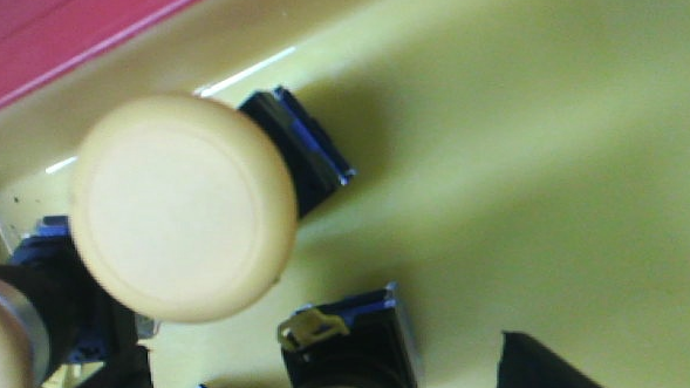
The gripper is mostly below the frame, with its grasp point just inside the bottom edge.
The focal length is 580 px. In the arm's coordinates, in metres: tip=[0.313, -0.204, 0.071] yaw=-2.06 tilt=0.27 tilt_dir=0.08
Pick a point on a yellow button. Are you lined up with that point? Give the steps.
Yellow button: pixel (183, 210)
Spot straight below the gripper: (336, 385)
Error right in the image ≈ -0.021 m
Error up in the image ≈ 0.037 m
Image right, in the arm's axes = (cos(yaw), sin(yaw)) = (cos(-2.06), sin(-2.06)) = (-0.470, -0.883)
Image up, in the arm's axes = (-sin(yaw), cos(yaw)) = (0.883, -0.470)
Move = error right · image right + error up · image up = -0.021 · (-0.470, -0.883) + 0.037 · (0.883, -0.470) = (0.043, 0.001) m
Goal = tip + move = (0.313, -0.204) + (0.043, 0.001) = (0.356, -0.203) m
Distance to move = √(0.043² + 0.001²) = 0.043 m
Lined up (within 0.02 m)? 0.043 ≥ 0.02, so no
